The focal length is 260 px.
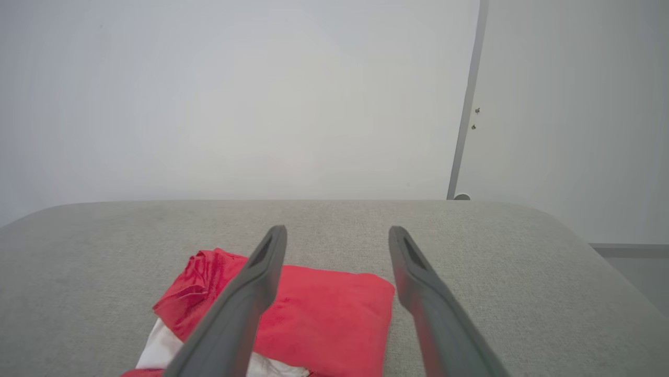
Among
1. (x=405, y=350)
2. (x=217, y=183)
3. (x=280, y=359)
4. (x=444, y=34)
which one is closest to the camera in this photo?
(x=280, y=359)

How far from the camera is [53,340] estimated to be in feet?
0.788

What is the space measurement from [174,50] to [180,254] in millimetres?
447

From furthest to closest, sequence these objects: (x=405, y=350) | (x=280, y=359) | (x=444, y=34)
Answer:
(x=444, y=34) > (x=405, y=350) > (x=280, y=359)

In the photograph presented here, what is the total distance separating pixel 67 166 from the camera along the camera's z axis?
688 millimetres

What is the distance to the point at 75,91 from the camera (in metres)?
0.592

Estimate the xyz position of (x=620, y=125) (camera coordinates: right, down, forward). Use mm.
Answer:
(648, -138, 546)

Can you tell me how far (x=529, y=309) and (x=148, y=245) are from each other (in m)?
0.478

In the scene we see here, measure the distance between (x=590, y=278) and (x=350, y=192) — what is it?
462mm

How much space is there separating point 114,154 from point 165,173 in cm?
14.0

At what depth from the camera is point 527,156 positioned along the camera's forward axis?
59.7 centimetres

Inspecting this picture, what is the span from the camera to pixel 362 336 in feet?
0.618

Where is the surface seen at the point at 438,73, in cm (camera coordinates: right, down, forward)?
(21.6, -23.3, 52.5)

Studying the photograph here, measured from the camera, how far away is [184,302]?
0.705ft

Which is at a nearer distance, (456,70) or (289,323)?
(289,323)

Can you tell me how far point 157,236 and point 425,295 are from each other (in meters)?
0.430

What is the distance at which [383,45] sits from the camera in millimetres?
510

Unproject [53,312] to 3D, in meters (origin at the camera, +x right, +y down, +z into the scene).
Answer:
(-0.314, 0.140, 0.269)

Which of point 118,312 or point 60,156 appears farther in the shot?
point 60,156

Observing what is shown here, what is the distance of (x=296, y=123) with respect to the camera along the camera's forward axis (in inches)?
23.34

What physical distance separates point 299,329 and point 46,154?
93.9 cm

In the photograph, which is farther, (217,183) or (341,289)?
(217,183)

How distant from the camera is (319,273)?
0.869ft
